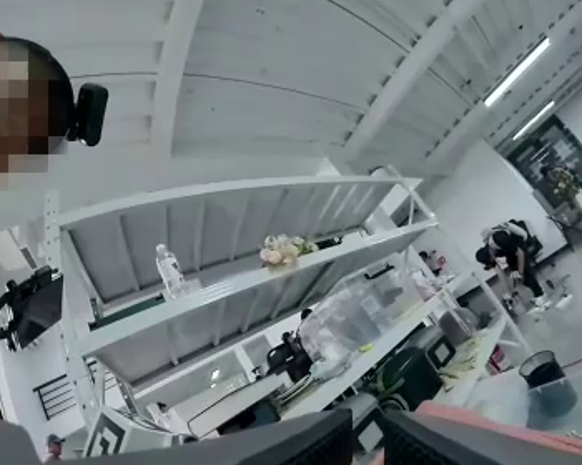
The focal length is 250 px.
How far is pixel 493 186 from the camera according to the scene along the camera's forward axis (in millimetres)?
3748

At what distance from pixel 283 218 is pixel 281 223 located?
4.2cm

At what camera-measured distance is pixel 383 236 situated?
3.947ft

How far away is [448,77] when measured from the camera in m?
2.458

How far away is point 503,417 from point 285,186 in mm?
1669

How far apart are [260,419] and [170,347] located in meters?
0.557

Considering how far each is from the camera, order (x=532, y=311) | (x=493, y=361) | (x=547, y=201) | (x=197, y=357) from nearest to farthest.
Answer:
(x=197, y=357), (x=493, y=361), (x=532, y=311), (x=547, y=201)

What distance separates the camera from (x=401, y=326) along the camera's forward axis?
864mm

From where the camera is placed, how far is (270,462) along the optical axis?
0.059m

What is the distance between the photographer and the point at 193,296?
718 mm

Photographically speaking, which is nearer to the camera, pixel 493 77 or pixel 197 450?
pixel 197 450

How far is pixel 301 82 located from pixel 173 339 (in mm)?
2009

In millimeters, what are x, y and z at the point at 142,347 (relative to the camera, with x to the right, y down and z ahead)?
(-519, 353, 780)

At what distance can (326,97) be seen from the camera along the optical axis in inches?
87.65

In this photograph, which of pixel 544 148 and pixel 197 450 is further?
pixel 544 148

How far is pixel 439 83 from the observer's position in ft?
8.261

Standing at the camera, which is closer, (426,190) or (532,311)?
(532,311)

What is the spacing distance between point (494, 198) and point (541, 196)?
0.888m

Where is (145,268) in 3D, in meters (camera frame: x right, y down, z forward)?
(-0.686, 0.141, 1.172)

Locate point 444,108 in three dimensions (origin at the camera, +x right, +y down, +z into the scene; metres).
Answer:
(1.959, -1.818, 2.958)

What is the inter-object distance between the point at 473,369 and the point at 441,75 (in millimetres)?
3067

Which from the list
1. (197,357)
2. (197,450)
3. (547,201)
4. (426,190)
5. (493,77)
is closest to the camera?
(197,450)

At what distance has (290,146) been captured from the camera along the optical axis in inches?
95.04
